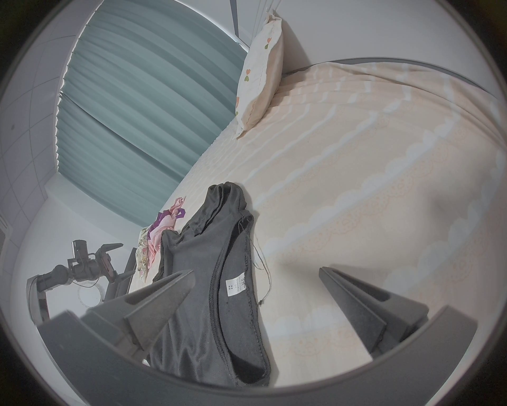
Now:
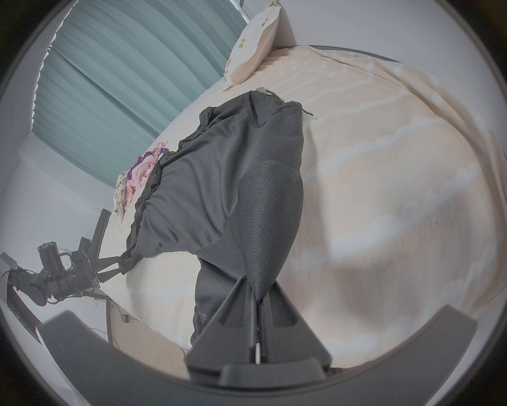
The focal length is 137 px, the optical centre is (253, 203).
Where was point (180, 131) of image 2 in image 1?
[196, 187]
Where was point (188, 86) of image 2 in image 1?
[204, 128]
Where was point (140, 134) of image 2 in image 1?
[164, 179]
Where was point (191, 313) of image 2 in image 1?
out of view
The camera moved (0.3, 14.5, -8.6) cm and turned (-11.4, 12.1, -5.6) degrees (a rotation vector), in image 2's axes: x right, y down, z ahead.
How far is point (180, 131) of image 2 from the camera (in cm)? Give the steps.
Match in image 1: (196, 187)
Lens distortion: too large to triangulate
Estimated depth ~ 56.2 cm
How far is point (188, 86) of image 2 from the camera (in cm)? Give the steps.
Match in image 1: (204, 128)
Lens distortion: too large to triangulate
Estimated depth ~ 107.4 cm
